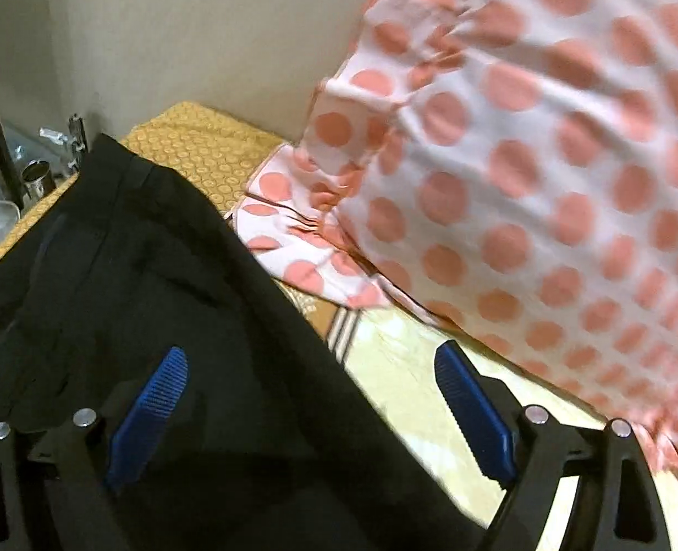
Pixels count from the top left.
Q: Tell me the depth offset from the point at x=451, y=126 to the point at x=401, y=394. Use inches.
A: The gap is 0.9 inches.
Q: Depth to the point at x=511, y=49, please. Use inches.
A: 5.0 inches or so.
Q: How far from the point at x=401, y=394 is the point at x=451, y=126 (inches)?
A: Roughly 5.7 inches in a straight line.
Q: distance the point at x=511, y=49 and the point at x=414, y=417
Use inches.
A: Around 8.0 inches, point to point.
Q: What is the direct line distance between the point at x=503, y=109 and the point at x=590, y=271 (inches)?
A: My estimate is 4.3 inches.
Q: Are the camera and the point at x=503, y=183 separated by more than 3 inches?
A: yes
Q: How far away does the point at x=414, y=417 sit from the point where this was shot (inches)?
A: It's about 6.8 inches away.
